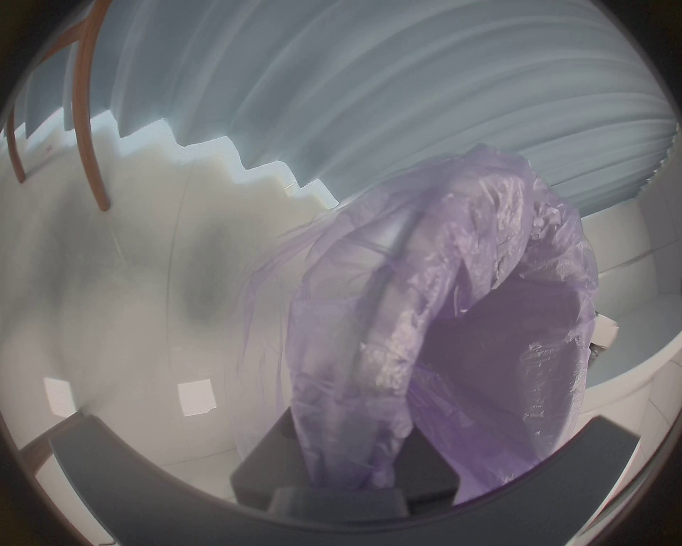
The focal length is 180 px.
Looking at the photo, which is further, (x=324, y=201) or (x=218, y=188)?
(x=324, y=201)

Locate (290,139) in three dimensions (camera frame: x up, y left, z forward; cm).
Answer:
(40.0, 15.4, 46.5)

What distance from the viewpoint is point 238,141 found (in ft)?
1.327

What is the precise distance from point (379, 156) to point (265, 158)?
1.241ft

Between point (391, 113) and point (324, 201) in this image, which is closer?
point (391, 113)

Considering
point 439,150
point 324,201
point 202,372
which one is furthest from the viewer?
point 324,201

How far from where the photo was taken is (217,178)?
41.9cm

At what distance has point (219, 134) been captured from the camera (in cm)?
38.5

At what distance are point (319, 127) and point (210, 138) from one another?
1.039 feet

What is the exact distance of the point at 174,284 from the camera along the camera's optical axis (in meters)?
0.305

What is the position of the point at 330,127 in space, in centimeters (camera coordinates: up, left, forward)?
(42.5, 3.4, 45.3)

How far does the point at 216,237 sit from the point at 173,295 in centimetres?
17.3

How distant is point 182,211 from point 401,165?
0.671 m

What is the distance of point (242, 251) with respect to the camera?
444 millimetres

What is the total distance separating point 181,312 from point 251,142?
0.447m

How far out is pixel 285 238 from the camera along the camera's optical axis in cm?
54.8

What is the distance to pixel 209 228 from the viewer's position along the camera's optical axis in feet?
1.265

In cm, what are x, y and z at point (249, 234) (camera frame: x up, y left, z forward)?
(10.6, 25.5, 46.8)

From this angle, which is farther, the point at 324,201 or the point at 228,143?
the point at 324,201

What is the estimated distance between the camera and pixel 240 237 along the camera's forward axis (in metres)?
0.446

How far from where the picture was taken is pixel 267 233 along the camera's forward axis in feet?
1.684

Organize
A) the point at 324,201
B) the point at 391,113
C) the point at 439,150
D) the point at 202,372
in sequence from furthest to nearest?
1. the point at 324,201
2. the point at 439,150
3. the point at 391,113
4. the point at 202,372

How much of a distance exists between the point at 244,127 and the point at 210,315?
481mm
